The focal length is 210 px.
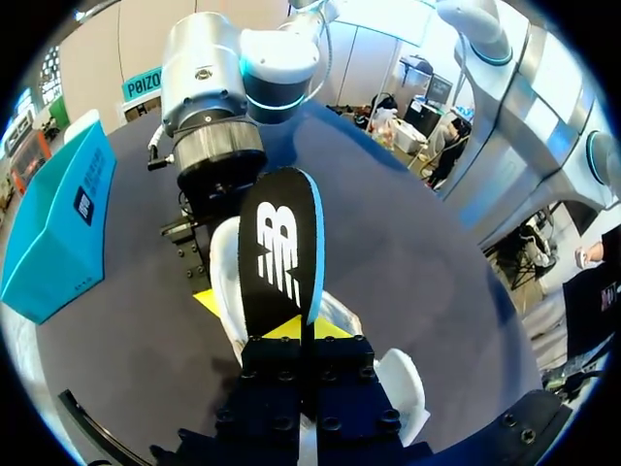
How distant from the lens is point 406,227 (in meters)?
0.326

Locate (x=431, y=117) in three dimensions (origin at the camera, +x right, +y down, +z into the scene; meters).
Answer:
(1.383, -1.352, 1.722)

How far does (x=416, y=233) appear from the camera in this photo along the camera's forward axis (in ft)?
1.061

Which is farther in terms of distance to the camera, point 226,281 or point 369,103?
point 369,103

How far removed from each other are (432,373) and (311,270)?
25.7 cm

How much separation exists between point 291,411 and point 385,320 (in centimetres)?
22.1

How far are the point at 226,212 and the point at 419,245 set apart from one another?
29.6cm

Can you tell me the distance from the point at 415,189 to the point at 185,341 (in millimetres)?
481

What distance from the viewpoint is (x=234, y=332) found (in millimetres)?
129

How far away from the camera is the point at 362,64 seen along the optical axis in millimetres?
1736

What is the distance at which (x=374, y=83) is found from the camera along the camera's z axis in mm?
2040

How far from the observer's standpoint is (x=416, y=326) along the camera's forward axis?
0.234 meters

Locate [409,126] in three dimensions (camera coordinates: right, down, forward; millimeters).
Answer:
(1163, -1276, 1904)

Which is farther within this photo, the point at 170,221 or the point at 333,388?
the point at 170,221

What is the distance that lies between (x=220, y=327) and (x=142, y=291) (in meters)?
0.128

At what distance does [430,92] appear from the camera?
63.45 inches

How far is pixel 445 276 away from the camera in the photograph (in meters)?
0.284

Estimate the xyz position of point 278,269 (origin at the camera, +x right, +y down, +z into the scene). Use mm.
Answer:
(-16, 17, 106)

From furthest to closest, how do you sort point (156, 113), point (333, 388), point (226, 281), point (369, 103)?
point (369, 103)
point (156, 113)
point (226, 281)
point (333, 388)

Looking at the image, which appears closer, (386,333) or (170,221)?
(386,333)

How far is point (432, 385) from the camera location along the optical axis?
7.32 inches

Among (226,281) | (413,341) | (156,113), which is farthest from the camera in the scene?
(156,113)

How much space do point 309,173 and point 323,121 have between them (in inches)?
9.45
